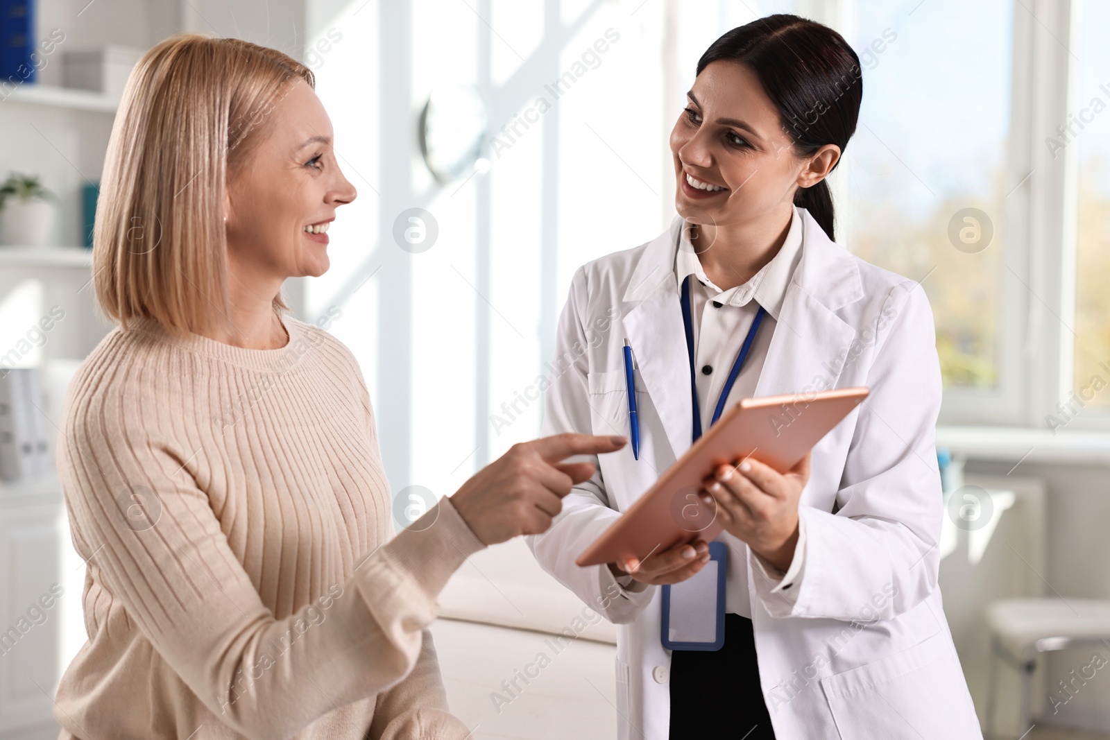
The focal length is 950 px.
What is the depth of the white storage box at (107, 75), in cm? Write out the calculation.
Opposite edges: (62, 53), (132, 68)
True size ≈ 22.2 cm
Apparent size = √((132 − 62)² + (68 − 53)²) = 72 px
Distance from the camera = focal length × true size / apparent size = 950 × 22.2 / 72 = 292.9 cm
